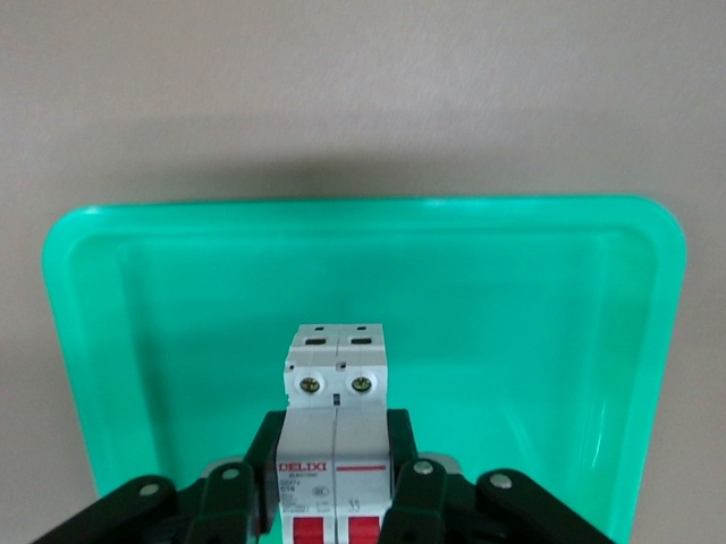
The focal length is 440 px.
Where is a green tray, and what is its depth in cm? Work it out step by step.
Pixel: (525, 311)
Edges: (55, 316), (661, 373)
Span in pixels = sqrt((661 - 55)**2 + (373 - 316)**2) = 609 px
Physical span ~ 33.2 cm
Depth = focal length * physical span / span in pixels = 440 * 33.2 / 609 = 24.0 cm
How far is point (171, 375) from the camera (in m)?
0.275
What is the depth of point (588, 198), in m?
0.212
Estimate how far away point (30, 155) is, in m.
0.238
